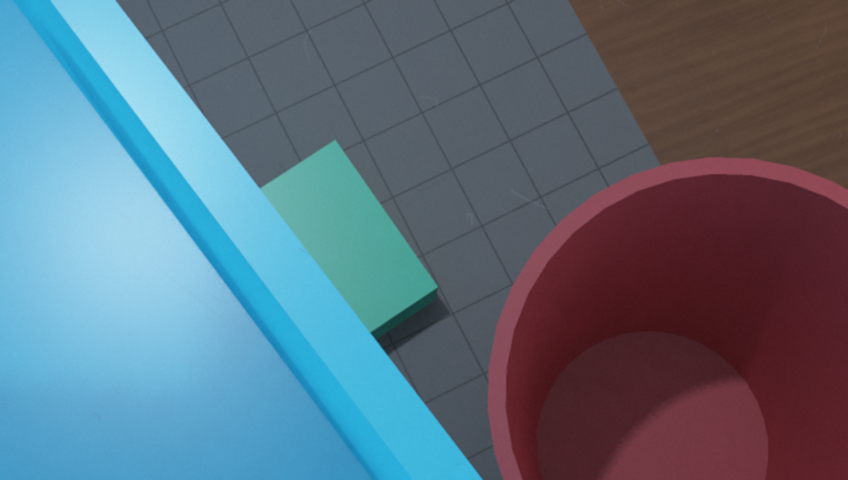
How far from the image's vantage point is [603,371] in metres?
0.344

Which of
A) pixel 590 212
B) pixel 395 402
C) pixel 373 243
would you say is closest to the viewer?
pixel 395 402

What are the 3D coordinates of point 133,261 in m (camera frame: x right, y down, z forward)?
(-0.068, 0.005, 0.350)

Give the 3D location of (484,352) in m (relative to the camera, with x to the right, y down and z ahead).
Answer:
(0.014, 0.026, 0.349)

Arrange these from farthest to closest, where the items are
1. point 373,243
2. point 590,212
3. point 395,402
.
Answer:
point 373,243 → point 590,212 → point 395,402

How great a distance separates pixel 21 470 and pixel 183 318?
50mm

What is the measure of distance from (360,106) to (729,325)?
103 mm

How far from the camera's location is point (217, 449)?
0.340m

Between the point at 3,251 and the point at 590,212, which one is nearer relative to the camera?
the point at 590,212

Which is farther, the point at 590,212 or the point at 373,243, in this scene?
the point at 373,243

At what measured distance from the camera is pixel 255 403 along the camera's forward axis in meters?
0.343

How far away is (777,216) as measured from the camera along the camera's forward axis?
0.274 metres

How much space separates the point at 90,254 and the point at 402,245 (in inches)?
2.91

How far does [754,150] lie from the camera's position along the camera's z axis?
1297 millimetres

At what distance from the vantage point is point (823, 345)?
0.301 meters

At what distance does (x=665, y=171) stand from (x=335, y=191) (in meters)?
0.103

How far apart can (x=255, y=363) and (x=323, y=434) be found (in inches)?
0.90

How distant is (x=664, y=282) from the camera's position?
0.315 meters

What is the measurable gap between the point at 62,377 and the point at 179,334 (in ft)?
0.093

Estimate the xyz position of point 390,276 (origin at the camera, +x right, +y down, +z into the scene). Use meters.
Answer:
(-0.008, 0.008, 0.339)

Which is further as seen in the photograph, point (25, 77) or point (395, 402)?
point (25, 77)

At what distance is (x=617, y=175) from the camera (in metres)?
0.359

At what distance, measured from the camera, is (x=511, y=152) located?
36.0 cm
